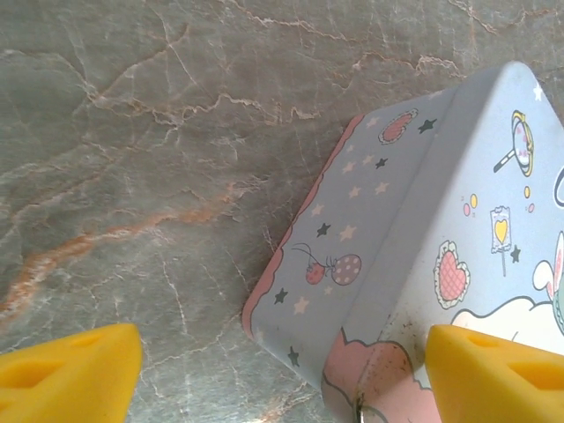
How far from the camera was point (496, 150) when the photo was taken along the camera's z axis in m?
0.107

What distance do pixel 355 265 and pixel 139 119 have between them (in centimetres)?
9.2

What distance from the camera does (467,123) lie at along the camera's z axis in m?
0.106

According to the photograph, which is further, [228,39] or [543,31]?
[543,31]

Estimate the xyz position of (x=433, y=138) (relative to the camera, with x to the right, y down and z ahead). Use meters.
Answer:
(0.051, -0.024, 0.114)

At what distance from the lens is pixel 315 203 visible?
15.1 cm

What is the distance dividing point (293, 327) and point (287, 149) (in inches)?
3.11

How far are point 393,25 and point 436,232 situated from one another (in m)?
0.145

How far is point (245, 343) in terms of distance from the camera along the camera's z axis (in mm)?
149

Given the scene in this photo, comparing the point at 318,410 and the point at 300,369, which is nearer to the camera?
the point at 300,369

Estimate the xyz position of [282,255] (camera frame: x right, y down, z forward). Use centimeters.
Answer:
(0.2, 1.8, 14.6)

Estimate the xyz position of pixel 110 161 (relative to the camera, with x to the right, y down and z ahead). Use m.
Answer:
(-0.059, -0.018, 0.121)

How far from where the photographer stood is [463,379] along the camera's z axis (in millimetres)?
76

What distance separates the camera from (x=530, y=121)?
11.6cm

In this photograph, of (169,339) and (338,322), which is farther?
(169,339)

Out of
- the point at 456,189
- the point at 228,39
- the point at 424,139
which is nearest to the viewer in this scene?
the point at 456,189

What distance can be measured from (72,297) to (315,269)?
0.083 metres

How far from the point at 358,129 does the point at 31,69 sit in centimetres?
12.6

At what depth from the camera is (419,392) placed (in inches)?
3.65

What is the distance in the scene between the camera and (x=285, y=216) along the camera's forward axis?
0.516 feet

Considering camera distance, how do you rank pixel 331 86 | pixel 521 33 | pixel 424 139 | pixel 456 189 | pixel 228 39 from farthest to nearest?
pixel 521 33
pixel 331 86
pixel 228 39
pixel 424 139
pixel 456 189

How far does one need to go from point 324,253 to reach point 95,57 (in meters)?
0.104

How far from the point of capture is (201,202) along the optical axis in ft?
0.452
